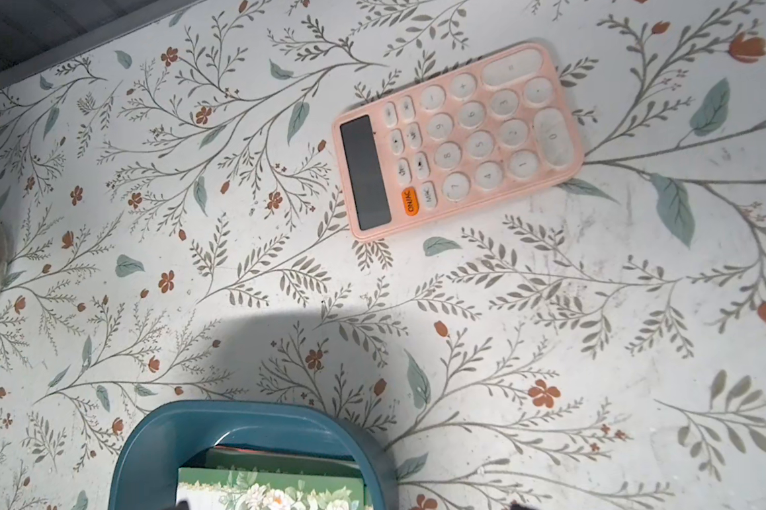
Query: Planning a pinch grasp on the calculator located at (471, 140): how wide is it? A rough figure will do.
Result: Best guess: 0.09 m.
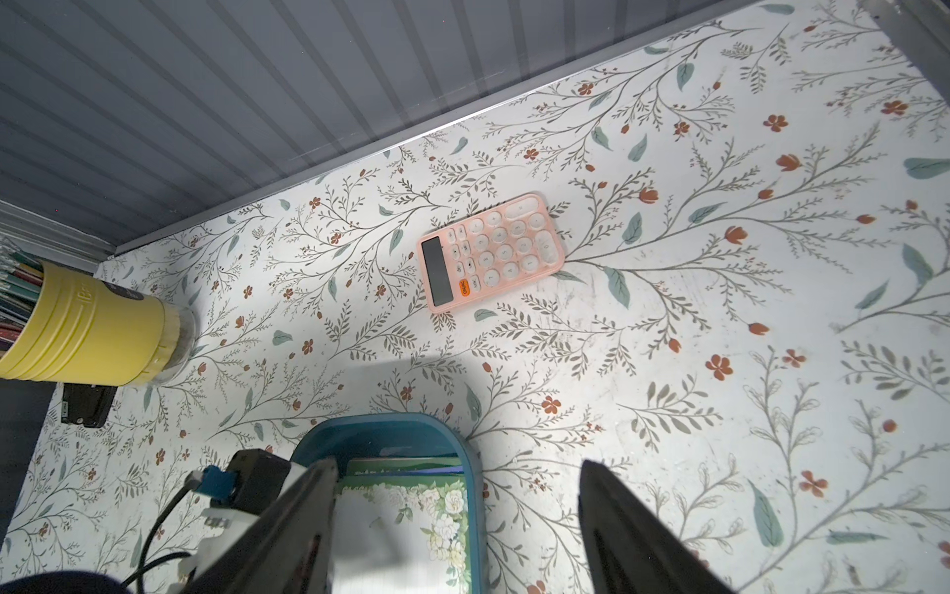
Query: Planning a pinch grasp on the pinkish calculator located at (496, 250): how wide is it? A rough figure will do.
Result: Best guess: 0.09 m.
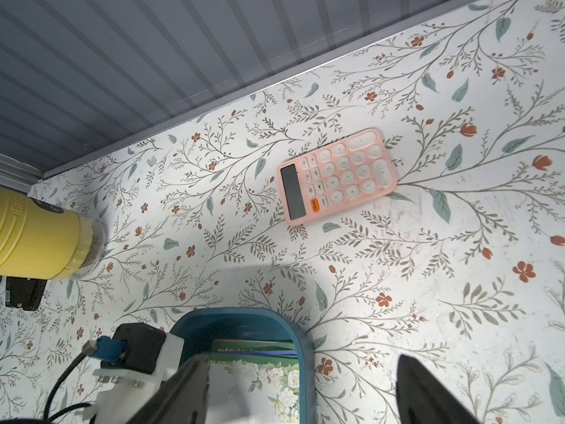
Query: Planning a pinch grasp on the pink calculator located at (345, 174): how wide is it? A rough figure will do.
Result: Best guess: 0.09 m.
